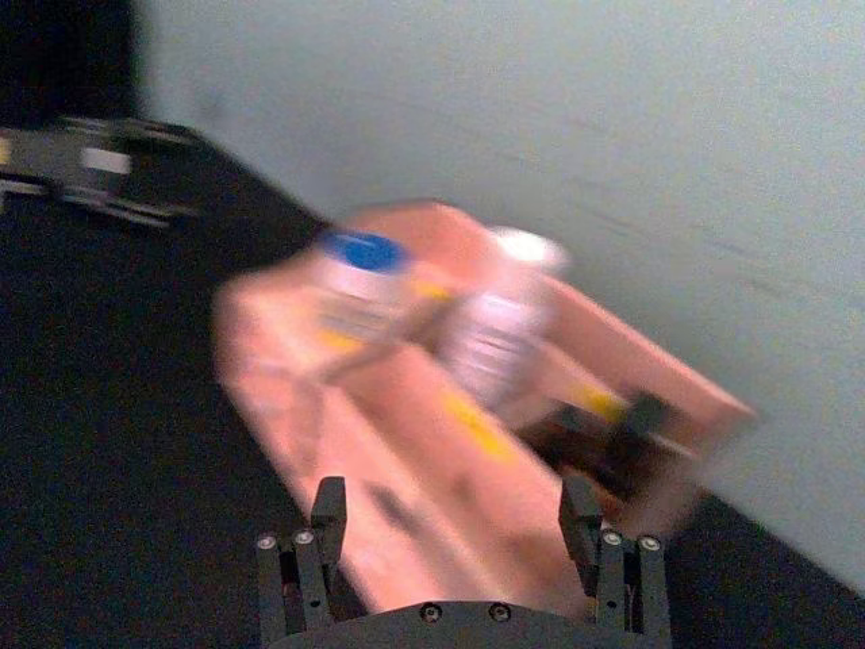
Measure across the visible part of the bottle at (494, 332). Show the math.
Real size: about 9.8 cm
Edge pixels: (467, 391), (539, 237)
Apparent size = sqrt((539 - 467)^2 + (391 - 237)^2) = 170 px
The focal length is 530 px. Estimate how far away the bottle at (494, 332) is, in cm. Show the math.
Distance from the camera = focal length * real size / apparent size = 530 * 9.8 / 170 = 30.6 cm
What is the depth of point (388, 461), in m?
0.27
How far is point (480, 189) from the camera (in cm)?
50.8
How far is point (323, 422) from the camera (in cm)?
31.8
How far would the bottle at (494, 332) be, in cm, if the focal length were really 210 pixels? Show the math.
Distance from the camera = focal length * real size / apparent size = 210 * 9.8 / 170 = 12.1 cm
